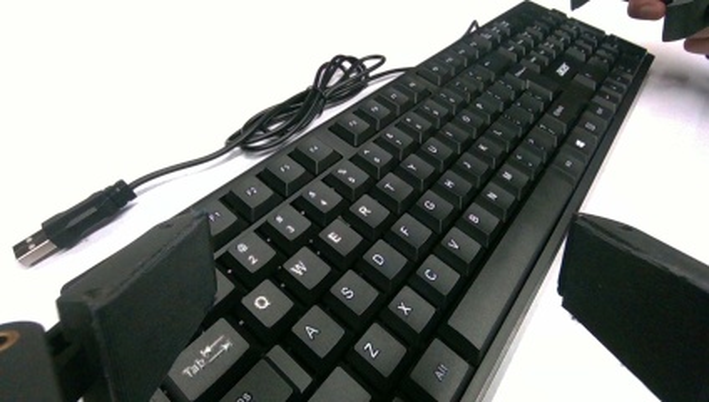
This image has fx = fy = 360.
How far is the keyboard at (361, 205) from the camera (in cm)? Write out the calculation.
Physical span ≈ 13.1 cm
Edge pixels: (265, 157), (534, 292)
Span in the image = √((534 − 265)² + (292 − 157)²) = 301 px
Depth = focal length × physical span / span in the image = 360 × 13.1 / 301 = 15.7 cm
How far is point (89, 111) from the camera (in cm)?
20.3
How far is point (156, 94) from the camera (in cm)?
22.1
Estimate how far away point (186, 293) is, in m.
0.08
